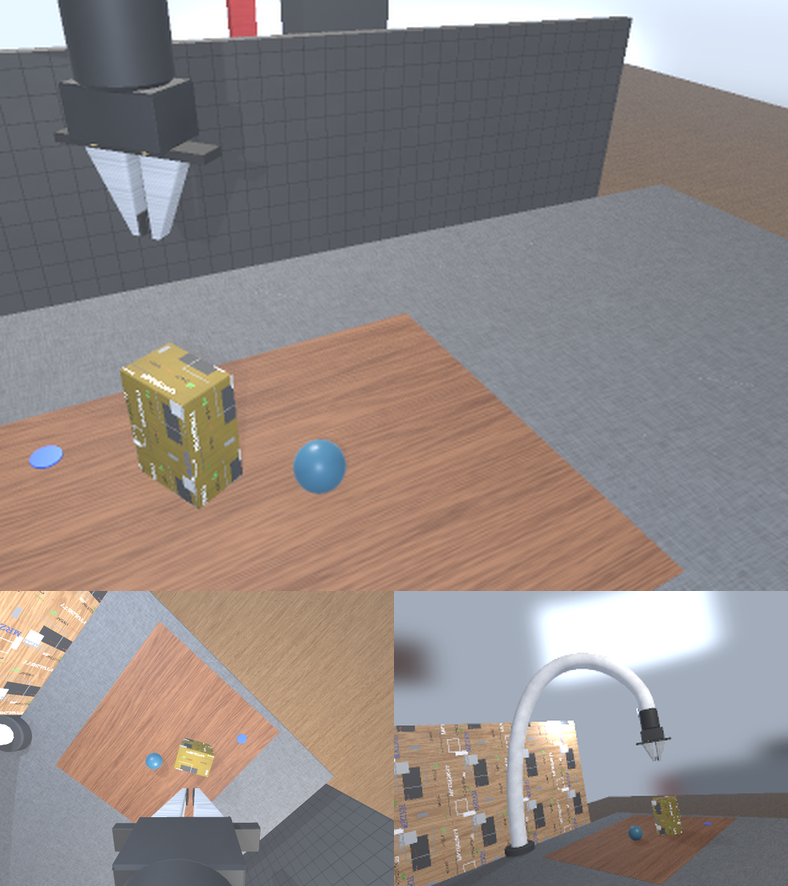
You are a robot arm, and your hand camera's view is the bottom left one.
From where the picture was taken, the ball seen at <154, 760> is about 328 mm away.
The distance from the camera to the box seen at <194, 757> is 263 mm.
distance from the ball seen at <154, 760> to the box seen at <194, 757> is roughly 115 mm
